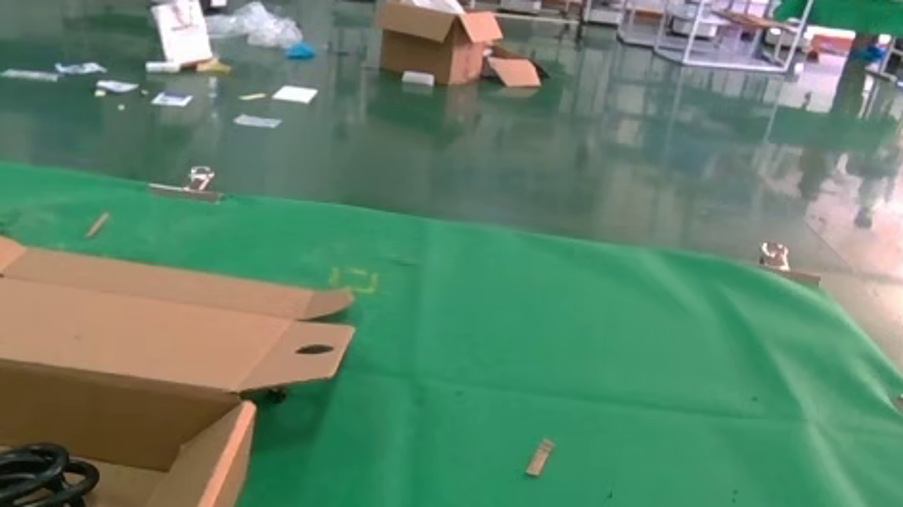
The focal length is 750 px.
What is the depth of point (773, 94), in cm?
468.3
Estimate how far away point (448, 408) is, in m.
0.484
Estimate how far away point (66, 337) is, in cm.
44.7
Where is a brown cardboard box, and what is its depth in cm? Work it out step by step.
Location: (431, 43)
Endpoints: (384, 37), (483, 51)
Span in pixels = √((483 - 384)² + (51 - 37)²) = 100 px
Real span ≈ 55.8 cm
Depth = focal length · real span / span in pixels = 750 · 55.8 / 100 = 418.5 cm
